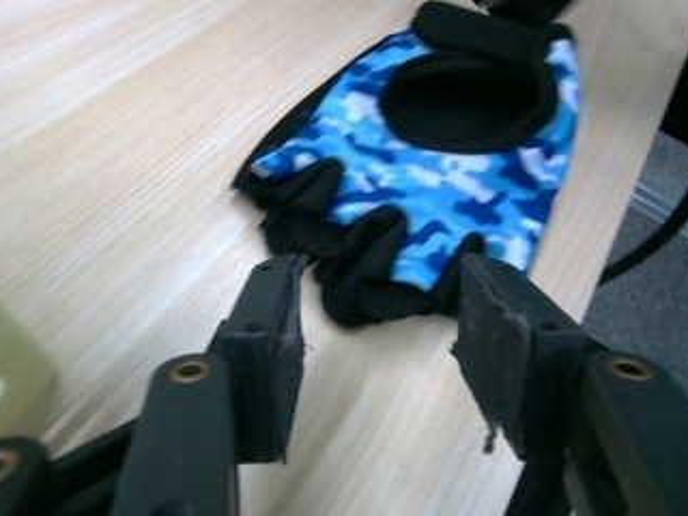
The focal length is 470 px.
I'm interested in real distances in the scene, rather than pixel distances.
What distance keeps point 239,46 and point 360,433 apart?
165mm

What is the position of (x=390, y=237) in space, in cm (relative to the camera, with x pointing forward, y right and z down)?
(13.8, 1.4, -0.6)

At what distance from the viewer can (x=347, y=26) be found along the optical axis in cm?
22.1

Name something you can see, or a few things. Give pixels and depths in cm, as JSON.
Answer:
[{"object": "glove", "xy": [450, 162], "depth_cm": 15.3}]

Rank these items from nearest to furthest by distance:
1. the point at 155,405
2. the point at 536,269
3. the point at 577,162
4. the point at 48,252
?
the point at 155,405
the point at 48,252
the point at 536,269
the point at 577,162

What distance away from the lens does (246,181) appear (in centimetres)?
15.8

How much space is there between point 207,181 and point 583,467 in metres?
0.139

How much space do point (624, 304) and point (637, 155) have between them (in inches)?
37.68

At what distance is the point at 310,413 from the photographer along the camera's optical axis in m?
0.130

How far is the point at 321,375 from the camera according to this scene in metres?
0.136

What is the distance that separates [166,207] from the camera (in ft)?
0.508

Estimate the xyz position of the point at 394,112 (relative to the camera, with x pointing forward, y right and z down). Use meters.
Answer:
(0.161, 0.017, -0.050)

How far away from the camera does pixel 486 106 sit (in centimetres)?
16.4

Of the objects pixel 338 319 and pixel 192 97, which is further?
pixel 192 97

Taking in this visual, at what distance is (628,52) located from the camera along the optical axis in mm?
254

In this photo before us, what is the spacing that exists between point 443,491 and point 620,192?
5.79 inches

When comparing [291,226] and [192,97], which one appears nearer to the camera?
[291,226]

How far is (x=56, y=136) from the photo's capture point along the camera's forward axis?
16.1cm
